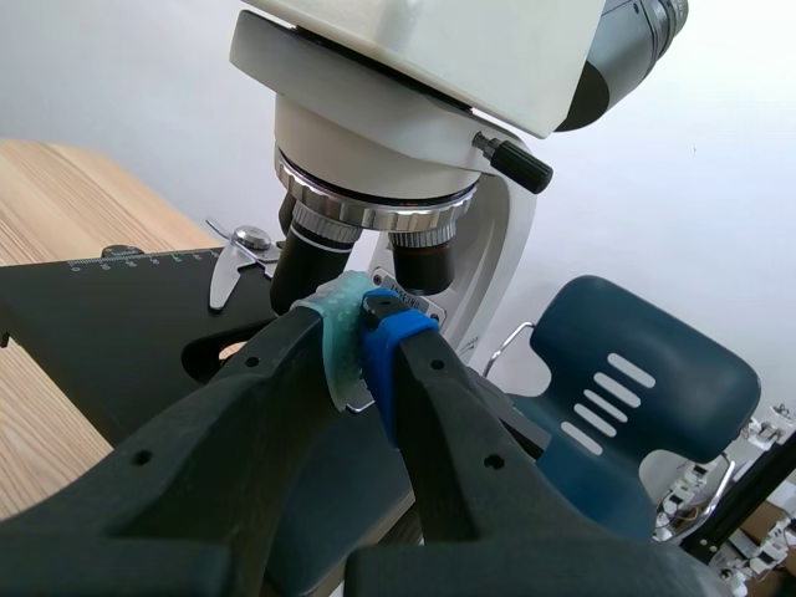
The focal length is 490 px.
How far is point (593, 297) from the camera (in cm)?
107.9
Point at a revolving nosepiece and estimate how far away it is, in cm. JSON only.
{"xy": [374, 200], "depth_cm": 13.9}
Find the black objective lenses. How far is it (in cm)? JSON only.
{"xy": [425, 260], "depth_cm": 16.3}
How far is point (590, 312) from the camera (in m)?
1.08
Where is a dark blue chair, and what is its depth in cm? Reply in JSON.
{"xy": [634, 387], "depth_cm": 105.6}
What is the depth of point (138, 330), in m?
0.15
